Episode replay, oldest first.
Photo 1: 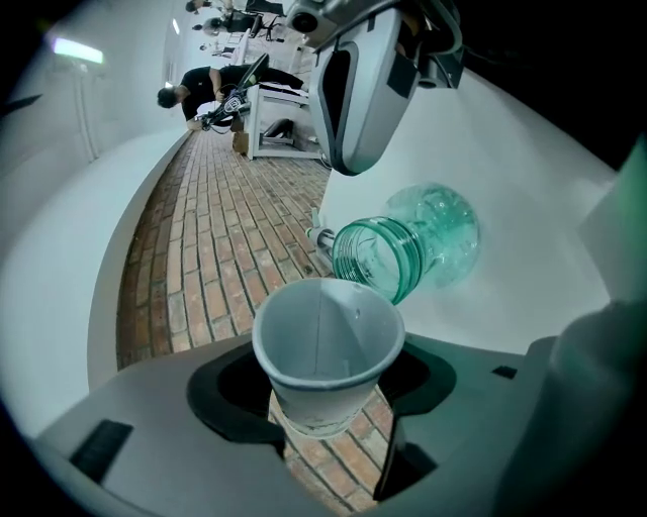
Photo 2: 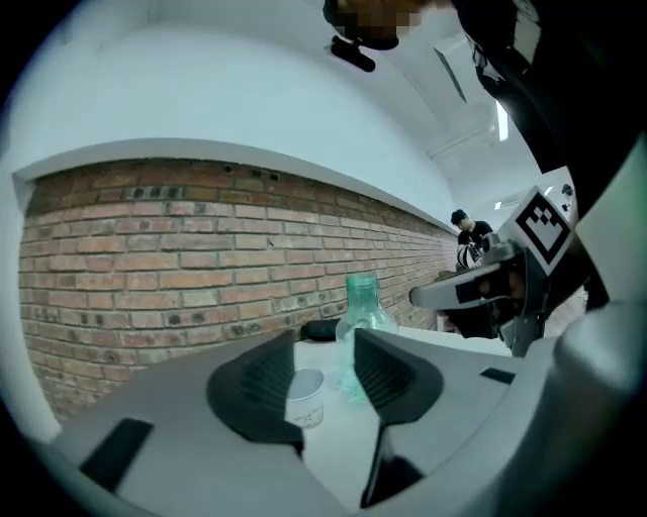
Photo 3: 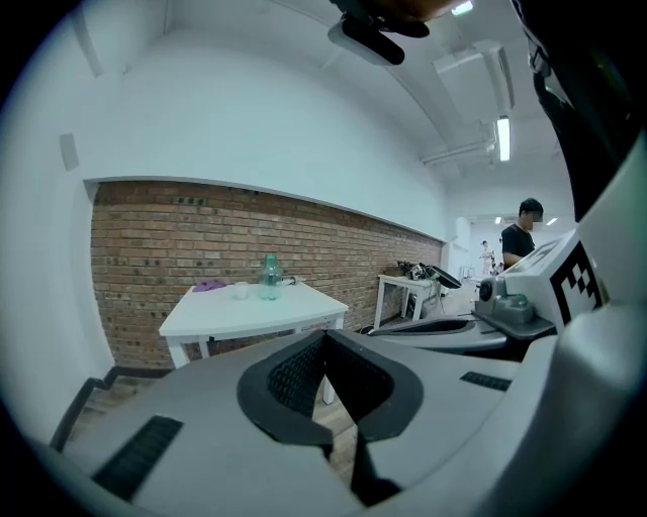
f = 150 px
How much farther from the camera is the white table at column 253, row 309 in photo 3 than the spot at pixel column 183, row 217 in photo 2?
25.6 cm
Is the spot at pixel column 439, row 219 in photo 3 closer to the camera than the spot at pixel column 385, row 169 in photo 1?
no
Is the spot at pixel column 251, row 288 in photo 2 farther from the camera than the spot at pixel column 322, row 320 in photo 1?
yes
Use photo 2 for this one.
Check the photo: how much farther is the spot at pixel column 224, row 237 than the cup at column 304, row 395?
21.4 cm
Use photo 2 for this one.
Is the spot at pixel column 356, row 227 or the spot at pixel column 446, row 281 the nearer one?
the spot at pixel column 446, row 281
